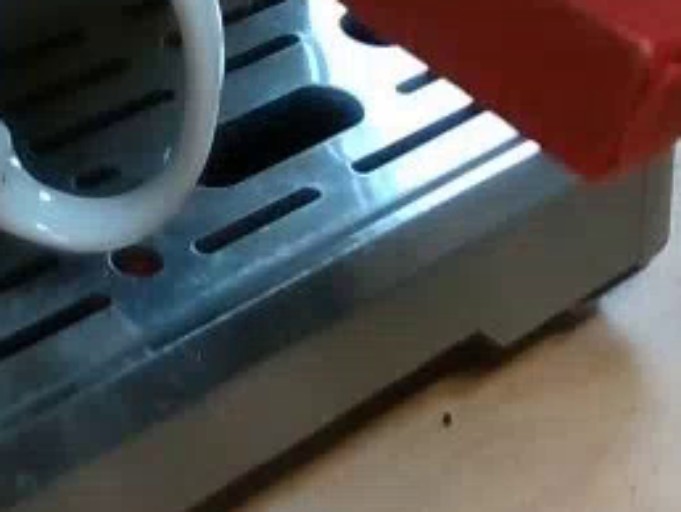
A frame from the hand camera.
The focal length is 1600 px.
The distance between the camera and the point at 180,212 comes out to 34cm.
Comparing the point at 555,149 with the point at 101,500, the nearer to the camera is the point at 555,149.
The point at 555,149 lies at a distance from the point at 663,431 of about 25cm.
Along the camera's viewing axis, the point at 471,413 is 39cm out.
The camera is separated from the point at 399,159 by 37cm.
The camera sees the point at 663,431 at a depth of 40cm.
